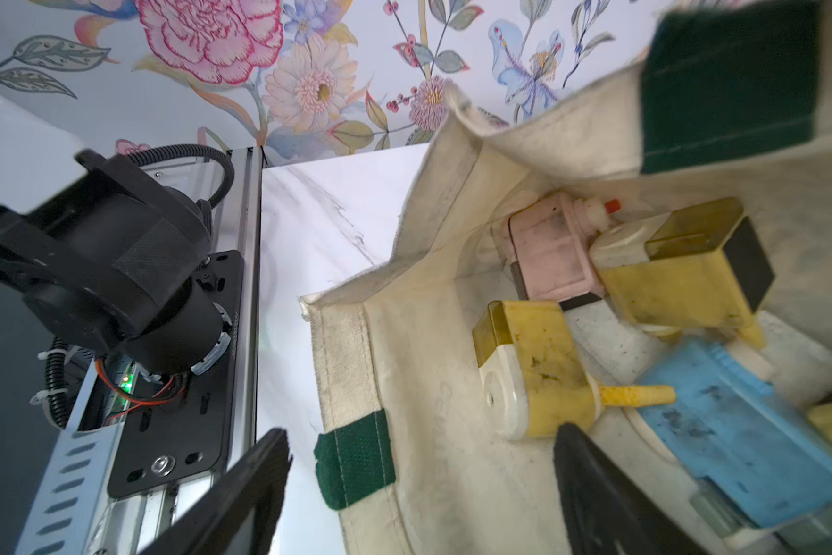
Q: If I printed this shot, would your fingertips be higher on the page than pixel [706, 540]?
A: Yes.
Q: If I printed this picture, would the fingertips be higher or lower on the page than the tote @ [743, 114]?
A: In the picture, the fingertips appear lower than the tote @ [743, 114].
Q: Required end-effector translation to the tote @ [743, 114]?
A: The fingertips need to go 9.1cm right, 8.5cm up and 3.6cm forward.
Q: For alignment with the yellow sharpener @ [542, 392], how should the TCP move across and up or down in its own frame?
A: To center the yellow sharpener @ [542, 392] on the tool axis, the gripper moves 8.0cm right and 6.9cm down.
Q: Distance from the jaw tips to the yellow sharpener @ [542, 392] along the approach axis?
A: 8.8cm.
